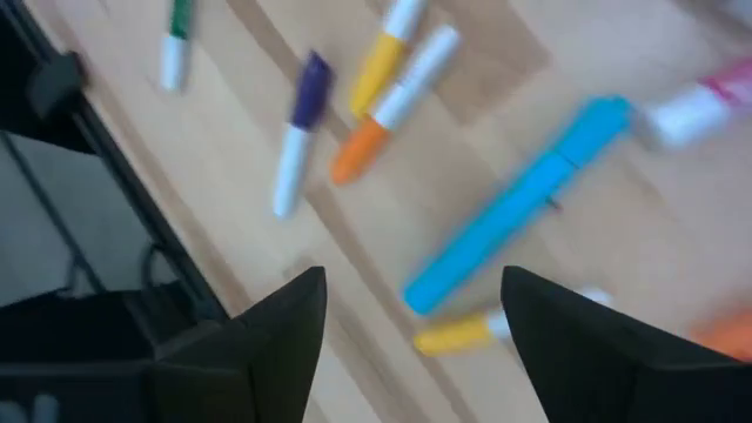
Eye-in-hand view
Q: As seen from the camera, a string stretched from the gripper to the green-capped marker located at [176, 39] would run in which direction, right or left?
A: left
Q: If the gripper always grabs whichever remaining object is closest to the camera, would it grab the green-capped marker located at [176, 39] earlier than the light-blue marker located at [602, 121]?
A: no
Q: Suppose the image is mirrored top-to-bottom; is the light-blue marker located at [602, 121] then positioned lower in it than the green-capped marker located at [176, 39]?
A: no
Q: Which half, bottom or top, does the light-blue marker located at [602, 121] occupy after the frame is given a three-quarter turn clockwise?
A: top
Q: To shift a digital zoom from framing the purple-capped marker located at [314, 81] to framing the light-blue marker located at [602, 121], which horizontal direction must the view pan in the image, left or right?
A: right
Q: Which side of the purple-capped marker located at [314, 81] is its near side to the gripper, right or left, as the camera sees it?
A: right
